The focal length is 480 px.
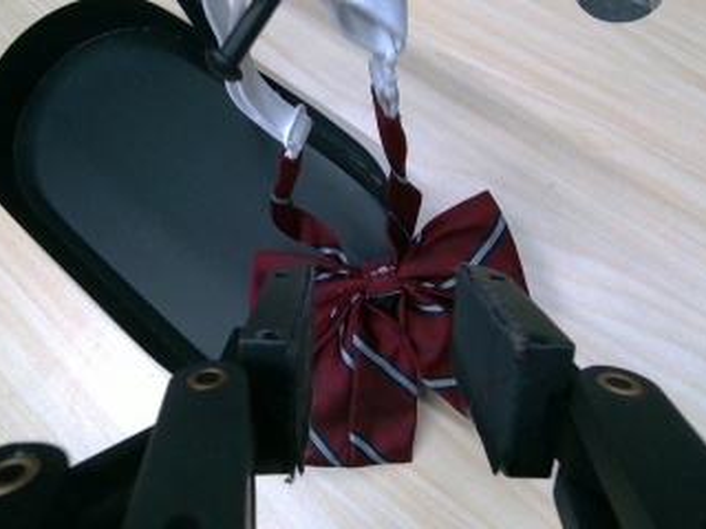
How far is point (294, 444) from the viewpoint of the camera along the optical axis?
0.246 feet

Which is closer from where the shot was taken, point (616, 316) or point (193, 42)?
point (616, 316)

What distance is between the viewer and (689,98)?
0.884ft

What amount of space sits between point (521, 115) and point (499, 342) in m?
0.236

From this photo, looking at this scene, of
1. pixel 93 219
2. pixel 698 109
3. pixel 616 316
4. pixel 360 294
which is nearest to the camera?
pixel 360 294

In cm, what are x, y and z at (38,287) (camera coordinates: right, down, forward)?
(-19.7, 1.5, 29.2)

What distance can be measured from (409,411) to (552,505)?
0.264 ft

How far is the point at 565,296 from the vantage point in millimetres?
251

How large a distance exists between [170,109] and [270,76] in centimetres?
6.8

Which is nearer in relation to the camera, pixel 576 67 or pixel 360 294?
pixel 360 294

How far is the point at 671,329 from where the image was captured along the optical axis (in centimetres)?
24.1

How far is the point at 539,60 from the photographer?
286 mm

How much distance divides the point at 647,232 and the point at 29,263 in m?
0.363

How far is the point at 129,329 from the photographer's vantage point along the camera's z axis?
0.277 m

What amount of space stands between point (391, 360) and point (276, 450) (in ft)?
0.499

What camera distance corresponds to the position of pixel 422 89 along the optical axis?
0.291 meters

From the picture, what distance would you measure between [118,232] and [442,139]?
8.09 inches

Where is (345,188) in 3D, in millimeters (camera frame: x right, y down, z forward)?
(-5, -44, 278)

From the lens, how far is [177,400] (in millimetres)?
64

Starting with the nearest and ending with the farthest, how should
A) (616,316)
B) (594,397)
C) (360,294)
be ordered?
1. (594,397)
2. (360,294)
3. (616,316)

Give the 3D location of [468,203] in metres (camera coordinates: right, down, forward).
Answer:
(0.054, -0.029, 0.229)

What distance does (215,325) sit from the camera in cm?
27.1

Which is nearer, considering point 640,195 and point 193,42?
point 640,195
